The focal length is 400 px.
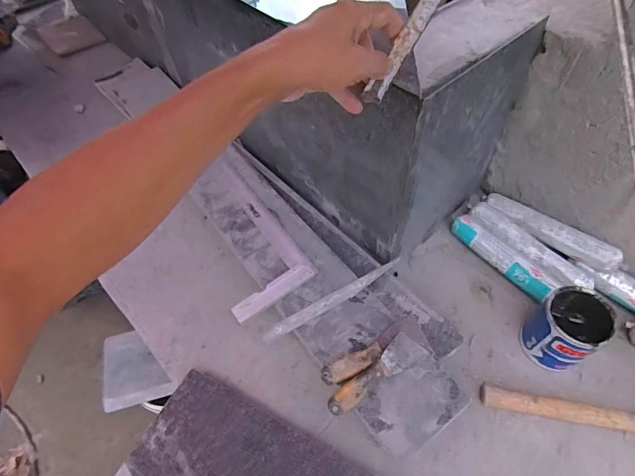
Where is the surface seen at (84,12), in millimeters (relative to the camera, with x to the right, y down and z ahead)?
(-849, -822, 1455)

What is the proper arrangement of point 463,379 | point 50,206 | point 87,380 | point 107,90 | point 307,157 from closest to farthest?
point 50,206 → point 463,379 → point 307,157 → point 107,90 → point 87,380

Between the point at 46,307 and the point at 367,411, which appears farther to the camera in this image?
the point at 367,411

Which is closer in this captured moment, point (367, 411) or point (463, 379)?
point (367, 411)

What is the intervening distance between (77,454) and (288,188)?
1.270 metres

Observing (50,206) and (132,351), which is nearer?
(50,206)

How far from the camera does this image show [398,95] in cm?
51.2

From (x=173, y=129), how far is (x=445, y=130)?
423 mm

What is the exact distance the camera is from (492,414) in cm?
66.3

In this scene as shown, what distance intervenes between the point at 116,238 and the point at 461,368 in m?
0.625

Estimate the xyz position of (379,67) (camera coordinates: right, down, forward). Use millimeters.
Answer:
(57, -156, 367)

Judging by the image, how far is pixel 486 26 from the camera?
62.2cm

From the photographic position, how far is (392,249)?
753 mm

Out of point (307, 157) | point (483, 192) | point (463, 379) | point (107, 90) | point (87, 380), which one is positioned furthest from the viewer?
point (87, 380)

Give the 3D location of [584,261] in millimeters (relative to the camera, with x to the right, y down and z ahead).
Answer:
(512, 45, 769)

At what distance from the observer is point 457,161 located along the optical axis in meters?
0.720

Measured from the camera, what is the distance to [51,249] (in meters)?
0.251

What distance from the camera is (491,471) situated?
0.622 m

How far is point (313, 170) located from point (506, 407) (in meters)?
0.551

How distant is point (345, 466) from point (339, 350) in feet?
0.563

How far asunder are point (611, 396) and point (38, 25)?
79.66 inches

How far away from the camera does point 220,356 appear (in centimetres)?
75.3

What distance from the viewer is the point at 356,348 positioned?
0.656 meters
